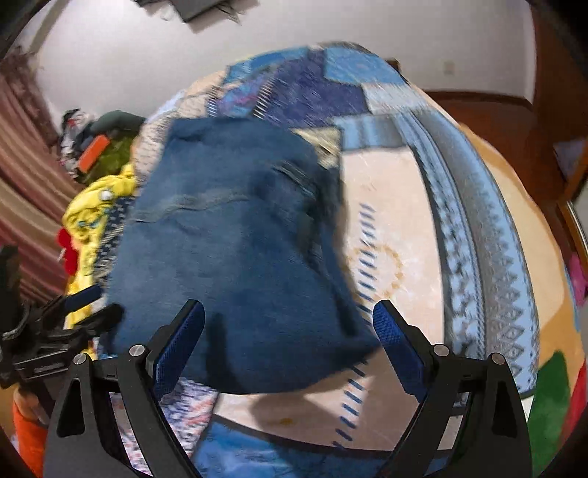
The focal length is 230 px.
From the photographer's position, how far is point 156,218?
0.188 metres

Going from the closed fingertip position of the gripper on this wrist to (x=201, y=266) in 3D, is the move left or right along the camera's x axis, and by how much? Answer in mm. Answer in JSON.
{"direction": "left", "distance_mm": 61}

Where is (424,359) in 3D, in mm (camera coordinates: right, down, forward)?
(48, 40, 61)

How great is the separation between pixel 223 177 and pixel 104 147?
154.0 cm

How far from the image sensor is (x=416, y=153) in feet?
0.703

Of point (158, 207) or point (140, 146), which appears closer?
point (158, 207)

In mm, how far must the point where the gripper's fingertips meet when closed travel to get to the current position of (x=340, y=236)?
88

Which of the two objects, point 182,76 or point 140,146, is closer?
point 140,146

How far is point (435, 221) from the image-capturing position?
16.2 cm

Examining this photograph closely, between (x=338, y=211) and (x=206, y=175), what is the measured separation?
126mm

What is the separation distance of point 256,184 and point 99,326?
0.182 metres

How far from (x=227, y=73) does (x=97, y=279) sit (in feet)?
2.129

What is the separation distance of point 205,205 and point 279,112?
0.959 ft

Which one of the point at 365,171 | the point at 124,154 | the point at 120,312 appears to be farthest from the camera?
the point at 124,154

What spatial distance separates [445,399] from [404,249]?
136 mm

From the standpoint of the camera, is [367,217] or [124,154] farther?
[124,154]

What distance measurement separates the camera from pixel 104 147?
3.398 ft

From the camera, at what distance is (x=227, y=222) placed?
161mm

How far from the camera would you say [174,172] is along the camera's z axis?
0.213 meters

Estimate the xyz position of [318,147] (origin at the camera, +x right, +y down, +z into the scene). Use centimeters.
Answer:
(4.4, -13.4, 29.7)

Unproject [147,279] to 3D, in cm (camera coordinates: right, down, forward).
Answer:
(-11.4, 3.0, 15.9)

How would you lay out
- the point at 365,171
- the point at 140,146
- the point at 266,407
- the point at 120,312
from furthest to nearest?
the point at 140,146, the point at 365,171, the point at 120,312, the point at 266,407

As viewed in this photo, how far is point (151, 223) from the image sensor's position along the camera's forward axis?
188mm

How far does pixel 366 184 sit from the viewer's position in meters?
0.215

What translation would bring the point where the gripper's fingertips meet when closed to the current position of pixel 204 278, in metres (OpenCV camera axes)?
(-0.057, -0.013, 0.017)

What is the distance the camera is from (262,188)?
16.9cm

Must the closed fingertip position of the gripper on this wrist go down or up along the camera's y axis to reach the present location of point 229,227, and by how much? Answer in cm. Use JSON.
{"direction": "up", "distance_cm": 4.8}
